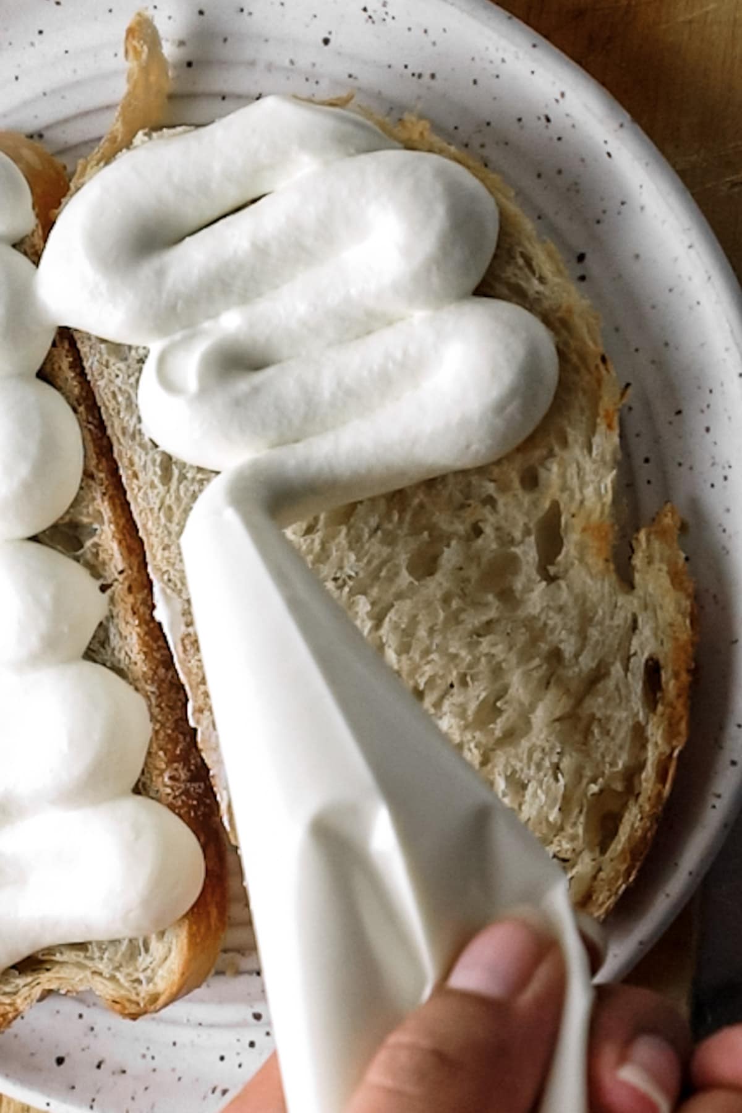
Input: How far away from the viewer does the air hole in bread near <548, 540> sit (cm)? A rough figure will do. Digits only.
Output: 28
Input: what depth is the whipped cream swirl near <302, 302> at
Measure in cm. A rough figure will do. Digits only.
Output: 26
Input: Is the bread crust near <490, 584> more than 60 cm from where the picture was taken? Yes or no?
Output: No
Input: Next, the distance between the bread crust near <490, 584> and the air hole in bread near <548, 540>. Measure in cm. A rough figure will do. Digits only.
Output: 1
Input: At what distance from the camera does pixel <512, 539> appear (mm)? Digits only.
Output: 277
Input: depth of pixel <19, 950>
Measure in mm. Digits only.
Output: 293
